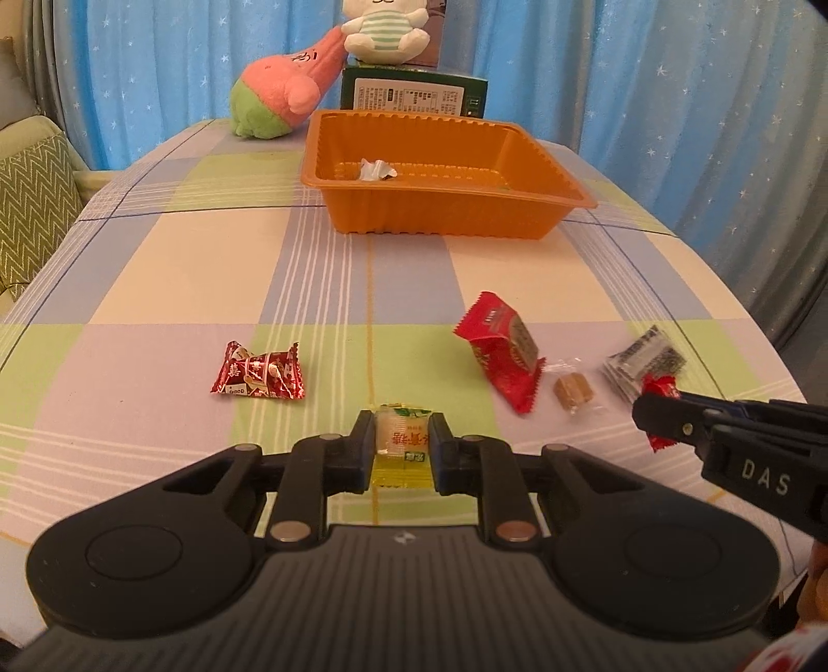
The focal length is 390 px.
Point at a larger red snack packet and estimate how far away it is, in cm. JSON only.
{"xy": [505, 357], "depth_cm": 21.5}
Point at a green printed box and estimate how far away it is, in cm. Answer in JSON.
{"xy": [414, 96], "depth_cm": 46.2}
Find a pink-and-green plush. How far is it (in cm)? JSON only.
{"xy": [280, 98], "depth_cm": 47.5}
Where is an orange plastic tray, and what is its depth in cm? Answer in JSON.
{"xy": [440, 207], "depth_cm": 32.2}
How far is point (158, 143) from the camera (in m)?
0.93
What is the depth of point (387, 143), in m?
0.44
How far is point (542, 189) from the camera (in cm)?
39.5
